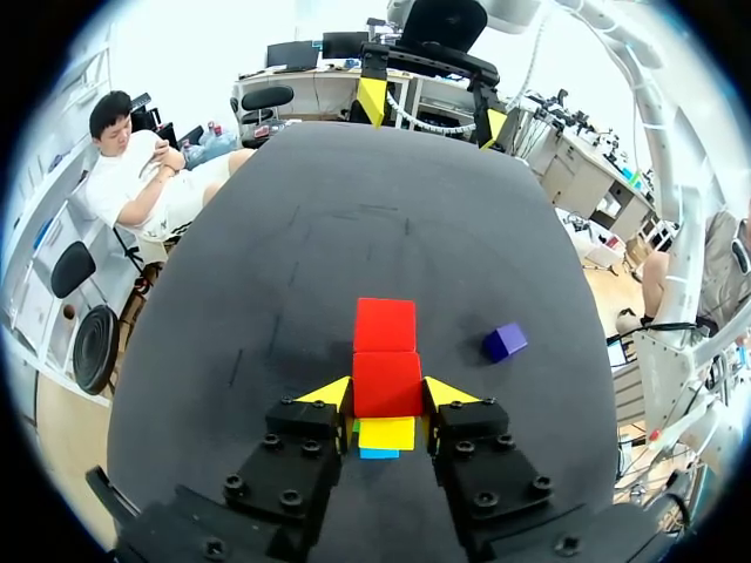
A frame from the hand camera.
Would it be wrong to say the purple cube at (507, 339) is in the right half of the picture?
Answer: no
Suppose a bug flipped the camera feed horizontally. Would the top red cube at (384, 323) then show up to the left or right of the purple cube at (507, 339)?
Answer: right
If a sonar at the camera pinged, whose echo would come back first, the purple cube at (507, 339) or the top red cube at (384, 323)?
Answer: the top red cube
